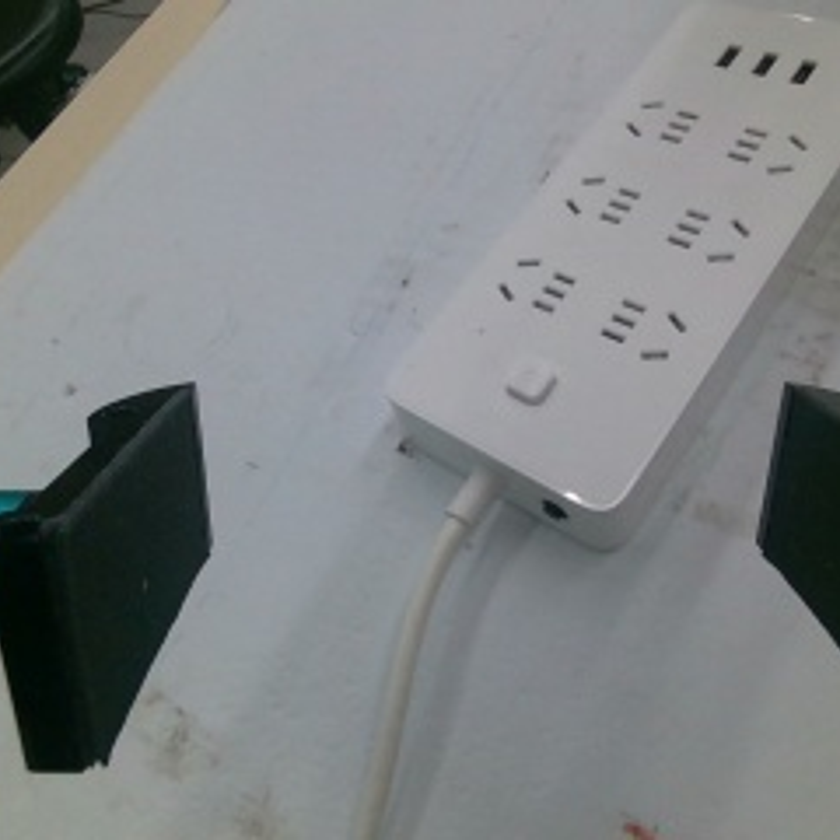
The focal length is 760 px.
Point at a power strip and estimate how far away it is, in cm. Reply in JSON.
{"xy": [558, 383], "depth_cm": 23.0}
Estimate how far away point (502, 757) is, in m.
0.208
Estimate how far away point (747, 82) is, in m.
0.274
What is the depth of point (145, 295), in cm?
33.9
